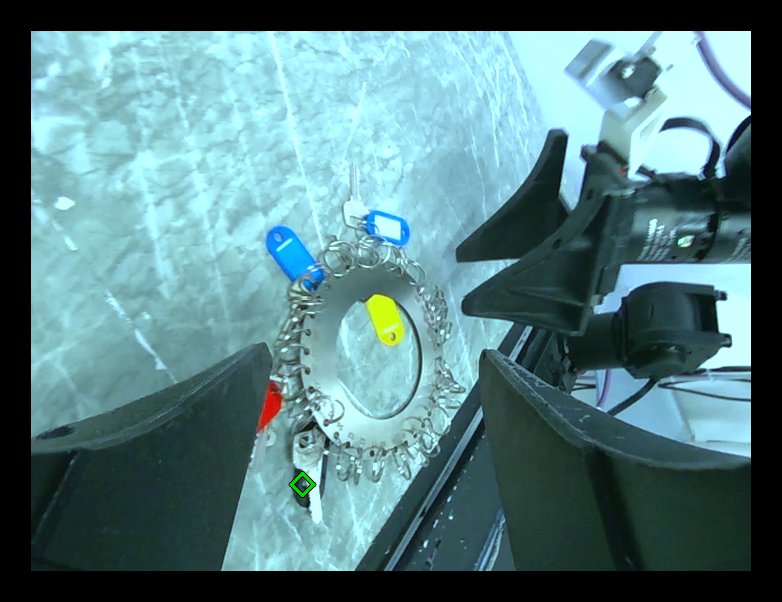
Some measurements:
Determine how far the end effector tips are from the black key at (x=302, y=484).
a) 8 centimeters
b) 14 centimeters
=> b)
